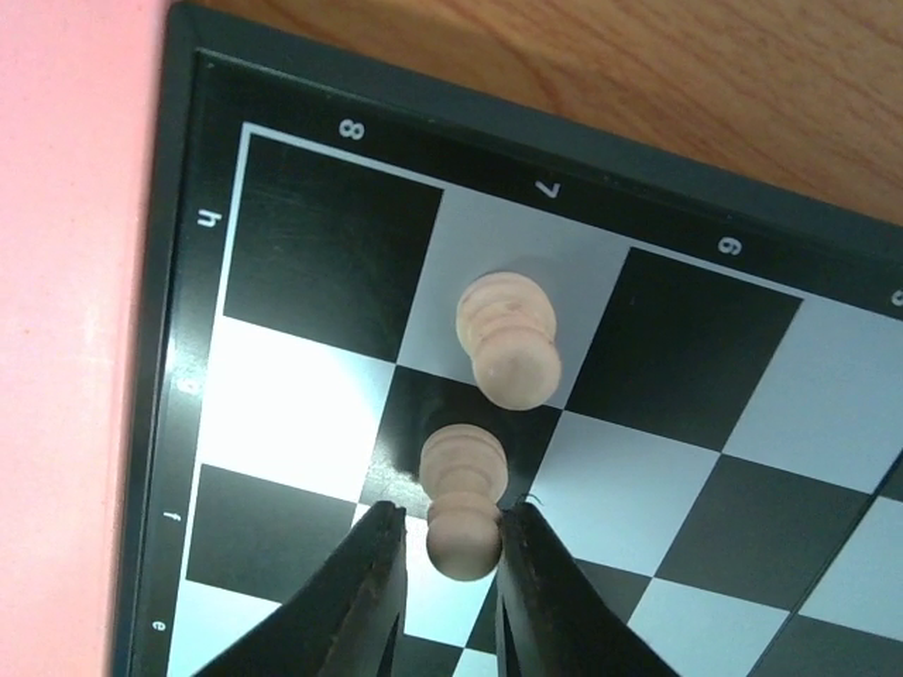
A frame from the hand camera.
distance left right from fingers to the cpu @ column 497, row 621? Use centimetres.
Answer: The camera can't see the cpu from here.
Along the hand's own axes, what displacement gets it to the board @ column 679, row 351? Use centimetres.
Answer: Right: 3.8 centimetres; up: 2.8 centimetres; forward: 1.5 centimetres
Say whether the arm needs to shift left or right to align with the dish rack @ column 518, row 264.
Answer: I can't tell, because I don't see any dish rack.
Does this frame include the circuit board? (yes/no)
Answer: No
